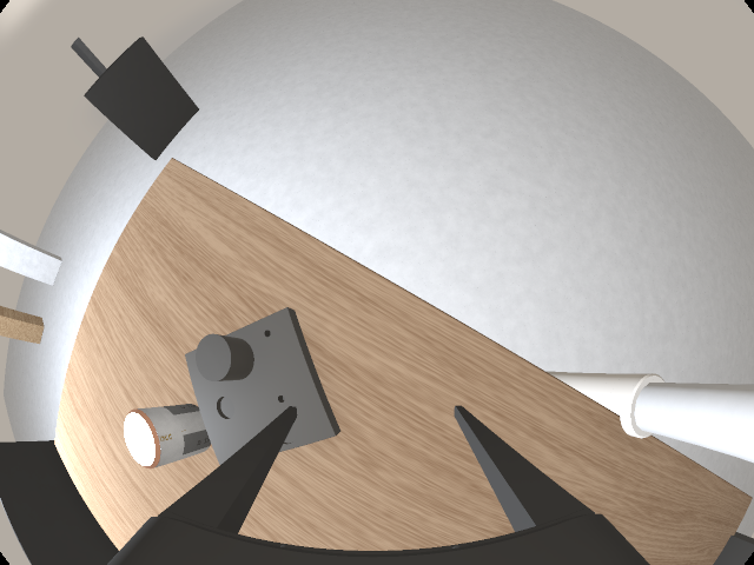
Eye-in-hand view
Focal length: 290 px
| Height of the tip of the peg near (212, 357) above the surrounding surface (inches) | 1.9 |
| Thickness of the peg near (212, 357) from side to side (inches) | 2.1 |
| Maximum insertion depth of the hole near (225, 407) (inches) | 0.4 |
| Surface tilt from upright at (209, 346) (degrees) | 90 |
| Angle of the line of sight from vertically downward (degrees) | 17 |
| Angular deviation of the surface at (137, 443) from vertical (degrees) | 90 |
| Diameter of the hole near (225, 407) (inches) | 1.2 |
